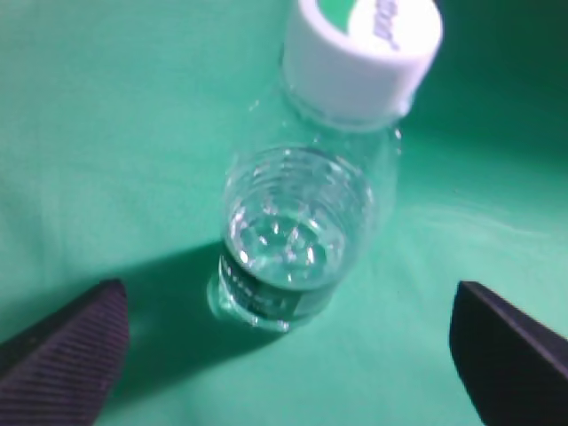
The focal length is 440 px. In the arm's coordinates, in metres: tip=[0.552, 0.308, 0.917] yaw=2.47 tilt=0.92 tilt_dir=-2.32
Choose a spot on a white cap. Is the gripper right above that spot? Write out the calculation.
White cap: at (363, 53)
Where the gripper would land: (263, 389)
Error right in the picture ≈ 0.005 m
Error up in the picture ≈ 0.035 m
Picture right, in the arm's axes = (cos(yaw), sin(yaw)) = (cos(2.47), sin(2.47)) = (-0.783, 0.622)
Picture up, in the arm's axes = (-sin(yaw), cos(yaw)) = (-0.622, -0.783)
Move = error right × picture right + error up × picture up = 0.005 × (-0.783, 0.622) + 0.035 × (-0.622, -0.783) = (-0.026, -0.024) m
Target = tip + move = (0.552, 0.308) + (-0.026, -0.024) = (0.526, 0.284) m
Distance to move = √((-0.026)² + (-0.024)²) = 0.035 m
Lined up (within 0.02 m)? 0.035 ≥ 0.02, so no
